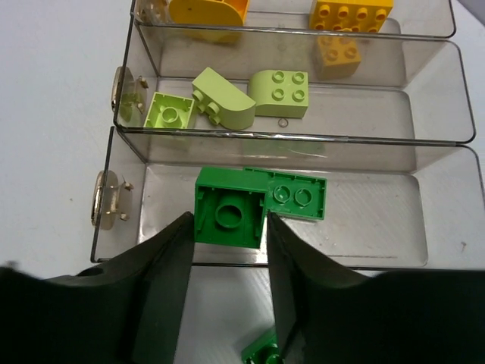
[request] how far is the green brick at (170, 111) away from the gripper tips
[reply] 11.9 cm
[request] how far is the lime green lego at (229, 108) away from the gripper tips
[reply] 9.9 cm
